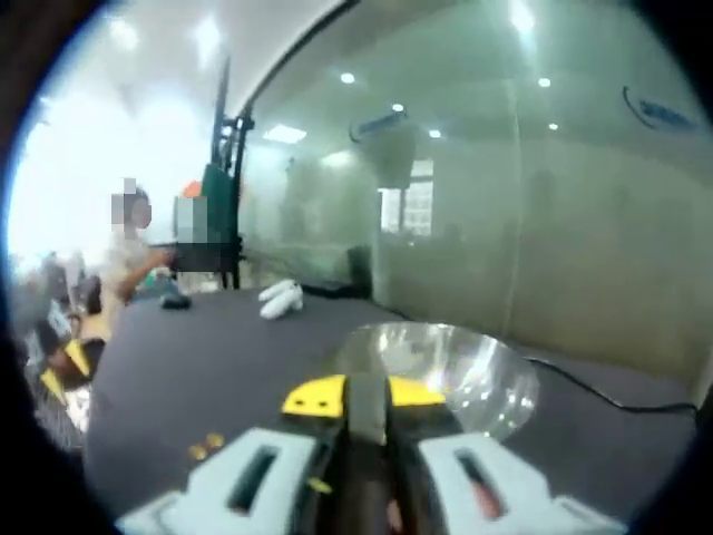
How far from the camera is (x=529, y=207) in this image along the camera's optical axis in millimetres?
365

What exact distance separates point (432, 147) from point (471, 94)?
0.179 meters

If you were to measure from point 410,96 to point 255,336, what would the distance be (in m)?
0.711

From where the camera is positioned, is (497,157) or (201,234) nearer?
(497,157)

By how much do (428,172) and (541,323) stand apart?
1.422 ft

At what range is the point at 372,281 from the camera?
0.729m

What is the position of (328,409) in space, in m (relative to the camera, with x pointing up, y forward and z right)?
(-0.052, 0.076, -0.015)

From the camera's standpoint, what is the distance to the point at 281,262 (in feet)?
3.876

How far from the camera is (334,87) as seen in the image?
746 mm

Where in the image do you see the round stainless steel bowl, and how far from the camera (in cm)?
(445, 372), 22.9 cm

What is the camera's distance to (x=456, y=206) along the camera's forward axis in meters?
0.490

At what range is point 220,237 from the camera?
2.519ft

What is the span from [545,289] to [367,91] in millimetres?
777

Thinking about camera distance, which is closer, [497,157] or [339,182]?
[497,157]

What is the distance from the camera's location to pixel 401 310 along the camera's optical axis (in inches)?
26.01

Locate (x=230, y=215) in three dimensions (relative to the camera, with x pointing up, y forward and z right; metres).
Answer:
(0.218, 0.795, -0.544)

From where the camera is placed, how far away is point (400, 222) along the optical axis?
618 mm

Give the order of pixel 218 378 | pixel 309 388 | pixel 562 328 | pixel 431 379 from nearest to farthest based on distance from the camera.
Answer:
pixel 309 388 → pixel 431 379 → pixel 218 378 → pixel 562 328
